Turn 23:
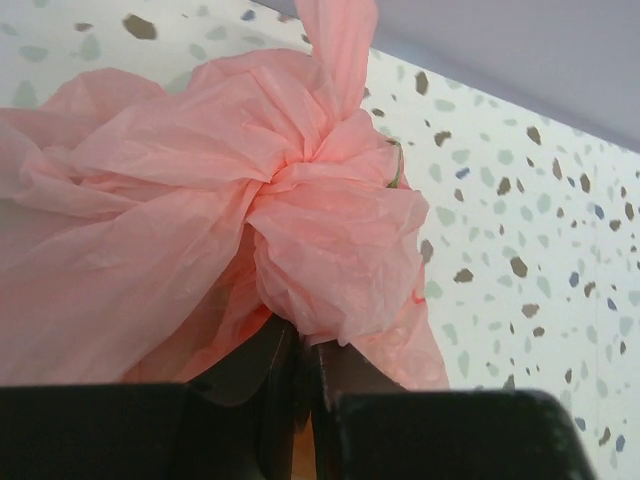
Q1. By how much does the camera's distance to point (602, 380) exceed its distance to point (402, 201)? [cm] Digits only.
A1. 22.3

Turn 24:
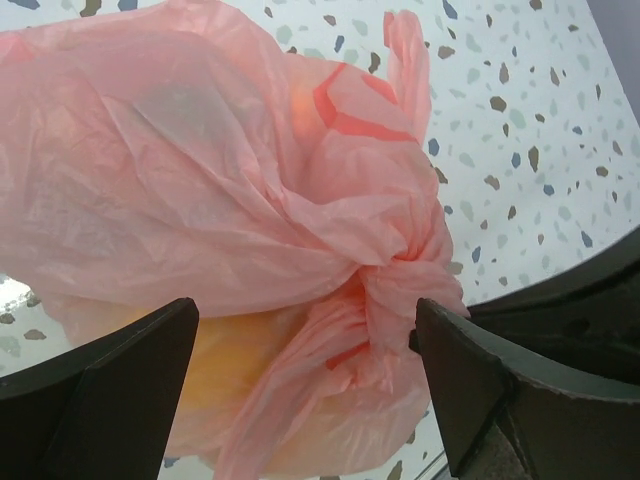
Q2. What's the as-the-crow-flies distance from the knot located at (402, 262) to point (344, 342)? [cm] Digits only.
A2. 4.7

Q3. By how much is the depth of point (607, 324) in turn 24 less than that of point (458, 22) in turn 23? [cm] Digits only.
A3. 17.0

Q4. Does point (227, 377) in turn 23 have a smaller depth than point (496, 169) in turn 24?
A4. yes

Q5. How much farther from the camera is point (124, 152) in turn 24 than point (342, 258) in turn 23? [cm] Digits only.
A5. 2.5

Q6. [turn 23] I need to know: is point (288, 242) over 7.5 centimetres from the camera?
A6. yes

